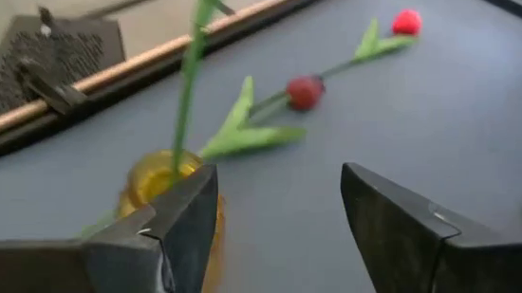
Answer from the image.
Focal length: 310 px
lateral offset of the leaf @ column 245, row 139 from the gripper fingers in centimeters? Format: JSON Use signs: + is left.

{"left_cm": 1.6}

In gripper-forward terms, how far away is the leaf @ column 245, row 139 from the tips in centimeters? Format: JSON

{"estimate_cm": 15.6}

